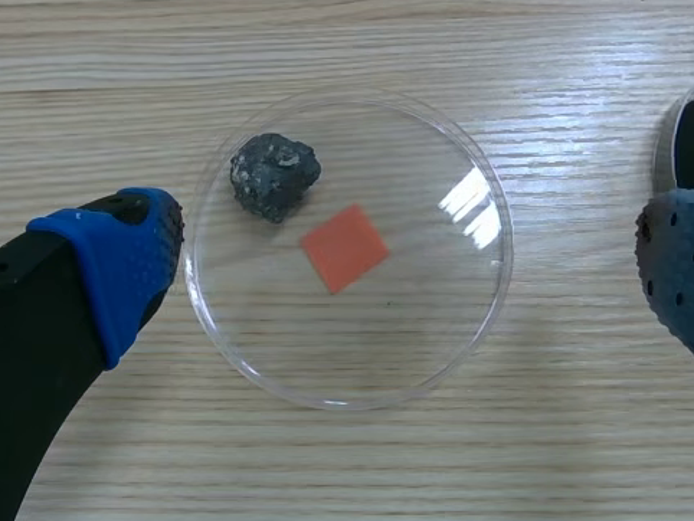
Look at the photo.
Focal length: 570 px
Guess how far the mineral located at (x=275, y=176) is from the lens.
15 cm.
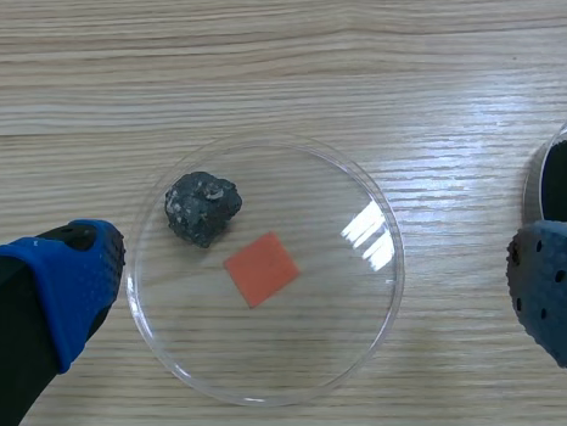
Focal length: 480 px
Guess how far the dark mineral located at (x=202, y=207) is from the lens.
15 cm.
